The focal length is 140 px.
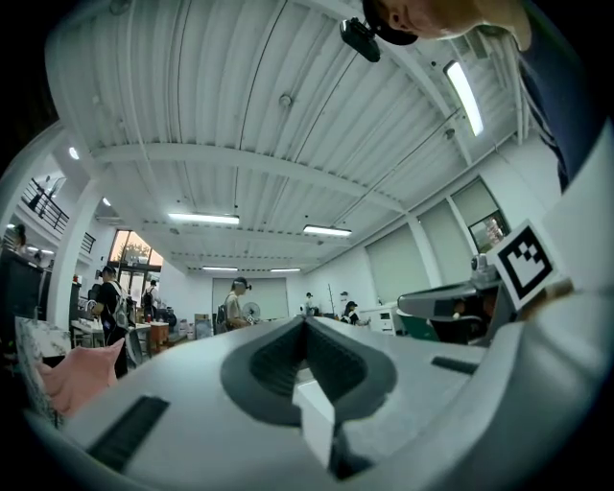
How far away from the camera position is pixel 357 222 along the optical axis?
352.7 cm

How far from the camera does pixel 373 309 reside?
3.174m

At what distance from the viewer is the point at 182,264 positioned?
4092mm

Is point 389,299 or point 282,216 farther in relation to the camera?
point 389,299

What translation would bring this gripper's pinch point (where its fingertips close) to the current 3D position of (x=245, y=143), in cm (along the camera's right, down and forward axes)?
(-71.7, -126.9, 131.5)

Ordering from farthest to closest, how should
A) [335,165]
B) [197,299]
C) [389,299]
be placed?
[197,299] → [389,299] → [335,165]

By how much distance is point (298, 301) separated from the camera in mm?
5182

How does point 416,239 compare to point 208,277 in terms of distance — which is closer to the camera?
point 416,239

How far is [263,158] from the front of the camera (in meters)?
1.589

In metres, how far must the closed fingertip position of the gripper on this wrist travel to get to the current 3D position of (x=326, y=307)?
5.570

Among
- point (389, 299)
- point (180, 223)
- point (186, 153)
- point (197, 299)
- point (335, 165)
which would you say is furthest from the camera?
point (197, 299)

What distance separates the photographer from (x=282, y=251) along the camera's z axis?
15.056 ft

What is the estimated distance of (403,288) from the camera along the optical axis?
309.3 centimetres

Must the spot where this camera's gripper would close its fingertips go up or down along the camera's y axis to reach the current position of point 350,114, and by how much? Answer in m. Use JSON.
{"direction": "up", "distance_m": 1.512}

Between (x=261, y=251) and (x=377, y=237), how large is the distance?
11.387ft

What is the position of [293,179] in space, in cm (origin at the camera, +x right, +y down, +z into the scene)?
(-18.5, -100.6, 206.9)

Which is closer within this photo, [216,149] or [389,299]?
[216,149]

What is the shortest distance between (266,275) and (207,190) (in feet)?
11.997

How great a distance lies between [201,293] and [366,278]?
549.5 cm

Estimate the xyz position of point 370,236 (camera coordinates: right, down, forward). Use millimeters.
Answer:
(1937, -290, 4060)

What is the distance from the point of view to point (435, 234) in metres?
2.518

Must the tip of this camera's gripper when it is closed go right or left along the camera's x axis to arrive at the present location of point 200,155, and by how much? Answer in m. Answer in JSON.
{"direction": "left", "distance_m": 1.176}

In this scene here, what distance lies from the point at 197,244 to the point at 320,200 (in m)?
3.335

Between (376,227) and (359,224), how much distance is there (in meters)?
0.498

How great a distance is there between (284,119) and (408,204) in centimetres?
303.2

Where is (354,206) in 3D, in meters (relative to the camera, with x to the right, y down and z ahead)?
(0.905, -0.729, 2.537)

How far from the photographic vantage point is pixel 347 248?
4.823 meters
